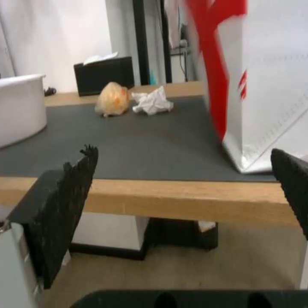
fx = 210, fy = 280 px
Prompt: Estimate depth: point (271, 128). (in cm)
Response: 21.3 centimetres

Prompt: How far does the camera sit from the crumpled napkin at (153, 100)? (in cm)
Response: 48.9 centimetres

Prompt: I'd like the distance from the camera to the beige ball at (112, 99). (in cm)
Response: 51.6 centimetres

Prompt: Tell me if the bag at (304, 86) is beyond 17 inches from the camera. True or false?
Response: False

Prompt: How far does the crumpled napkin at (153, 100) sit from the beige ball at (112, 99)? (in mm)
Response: 103 millimetres

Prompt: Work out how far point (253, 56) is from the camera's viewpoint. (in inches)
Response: 8.2 inches

